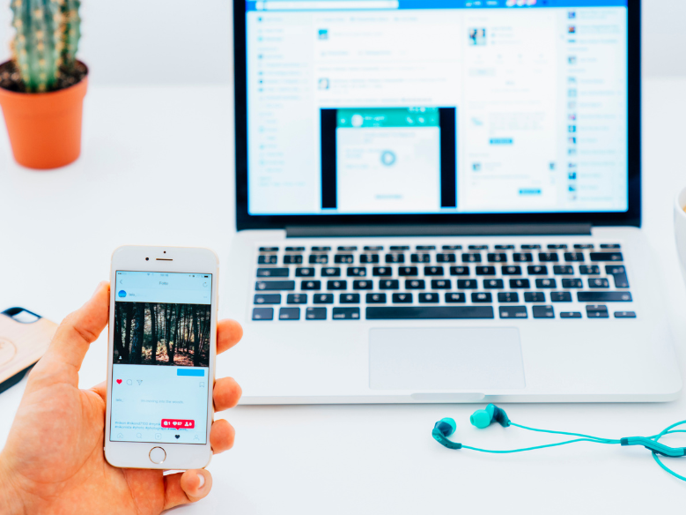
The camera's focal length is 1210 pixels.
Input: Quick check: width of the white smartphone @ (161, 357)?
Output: 0.064 metres
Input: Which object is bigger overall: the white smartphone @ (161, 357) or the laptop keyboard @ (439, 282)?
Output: the laptop keyboard
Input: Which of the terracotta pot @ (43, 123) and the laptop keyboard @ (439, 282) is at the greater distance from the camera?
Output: the terracotta pot
